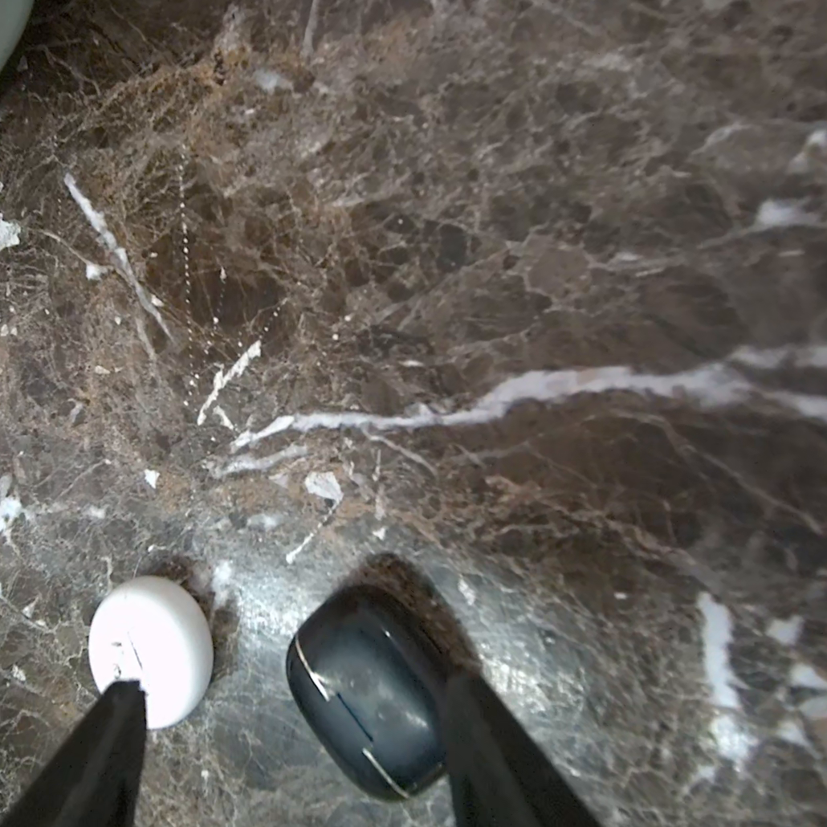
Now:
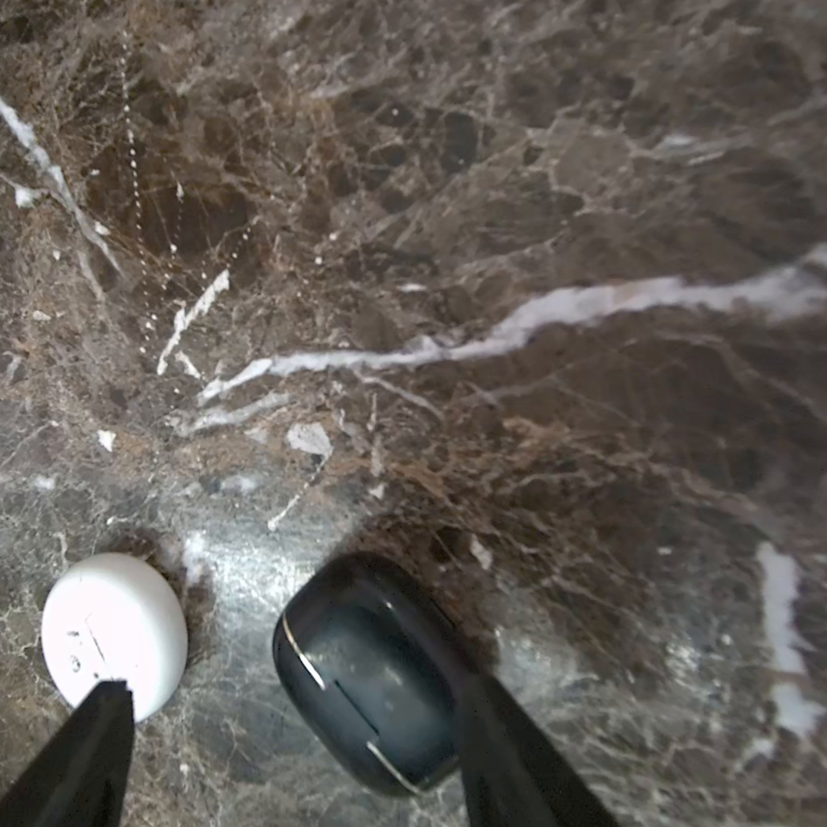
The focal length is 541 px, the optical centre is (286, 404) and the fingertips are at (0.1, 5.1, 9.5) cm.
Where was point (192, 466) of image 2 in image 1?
[223, 504]
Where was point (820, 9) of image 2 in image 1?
[736, 161]
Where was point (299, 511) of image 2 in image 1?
[312, 547]
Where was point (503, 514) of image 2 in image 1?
[485, 558]
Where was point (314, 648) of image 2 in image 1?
[321, 666]
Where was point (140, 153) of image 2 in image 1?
[192, 242]
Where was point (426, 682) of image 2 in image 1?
[415, 697]
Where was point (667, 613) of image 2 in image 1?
[623, 651]
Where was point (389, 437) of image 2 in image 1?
[391, 487]
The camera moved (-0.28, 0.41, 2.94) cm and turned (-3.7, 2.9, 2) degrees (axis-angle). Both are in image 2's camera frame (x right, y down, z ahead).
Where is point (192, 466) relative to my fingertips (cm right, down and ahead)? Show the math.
Same point in image 1: (223, 504)
Lens distortion: small
Without the rotation = (223, 504) rotated by (3.7, -2.9, -2) degrees = (199, 471)
Disparity in x = 199 − 192 = 7 px, too small to triangulate
Depth ≈ 17.1 cm
Right of the camera ≈ -3.0 cm
Down from the camera ≈ 1.8 cm
From the fingertips = (right, down, depth) − fingertips = (-3.0, 1.8, 17.1) − (0.1, 5.1, 9.5) = (-3.1, -3.3, 7.6) cm
Between the fingers? no
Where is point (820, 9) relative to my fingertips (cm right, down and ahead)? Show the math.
Same point in image 1: (736, 161)
Lens distortion: small
Without the rotation = (736, 161) rotated by (3.7, -2.9, -2) degrees = (696, 113)
Disparity in x = 696 − 820 = -124 px
Pixels from centre = 696 − 286 = 410 px
Depth = (focal length × move right − pixels from centre × move ahead) ÷ disparity = (541 × (-0.28) − 410 × 2.94) ÷ (-124) = (-151.48 − 1205.4) ÷ (-124) = -1356.88 ÷ (-124) = 10.9 cm
Right of the camera ≈ 10.8 cm
Down from the camera ≈ -7.4 cm
From the fingertips = (right, down, depth) − fingertips = (10.8, -7.4, 10.9) − (0.1, 5.1, 9.5) = (10.7, -12.5, 1.4) cm
Between the fingers? no
